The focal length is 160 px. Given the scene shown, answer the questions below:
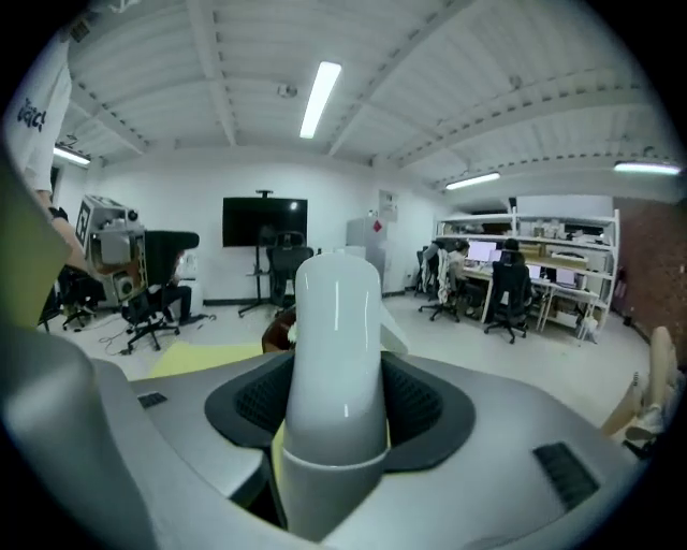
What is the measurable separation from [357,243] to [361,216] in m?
0.69

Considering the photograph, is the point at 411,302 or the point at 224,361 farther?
the point at 411,302

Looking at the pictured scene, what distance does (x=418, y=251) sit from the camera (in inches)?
128.30

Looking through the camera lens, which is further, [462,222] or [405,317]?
[462,222]

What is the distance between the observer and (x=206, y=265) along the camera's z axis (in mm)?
2215

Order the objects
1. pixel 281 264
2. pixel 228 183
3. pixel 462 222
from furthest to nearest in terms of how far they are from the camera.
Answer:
pixel 462 222 → pixel 228 183 → pixel 281 264

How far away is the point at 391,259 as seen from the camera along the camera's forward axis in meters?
3.19

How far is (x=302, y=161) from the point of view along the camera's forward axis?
2.47 metres

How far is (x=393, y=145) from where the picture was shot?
236.3 cm

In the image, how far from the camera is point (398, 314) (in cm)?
240.4

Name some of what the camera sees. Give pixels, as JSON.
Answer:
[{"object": "white spray bottle", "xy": [336, 355]}]

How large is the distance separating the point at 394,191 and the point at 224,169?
3.12 metres

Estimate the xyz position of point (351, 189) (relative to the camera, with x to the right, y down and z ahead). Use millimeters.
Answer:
(206, -1543, 2813)

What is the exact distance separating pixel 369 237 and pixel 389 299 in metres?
1.31

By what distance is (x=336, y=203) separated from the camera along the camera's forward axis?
2.77m

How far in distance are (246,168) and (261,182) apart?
0.37 m

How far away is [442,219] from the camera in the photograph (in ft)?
11.18

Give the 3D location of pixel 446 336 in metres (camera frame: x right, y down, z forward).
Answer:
(1.272, 0.770, 1.686)
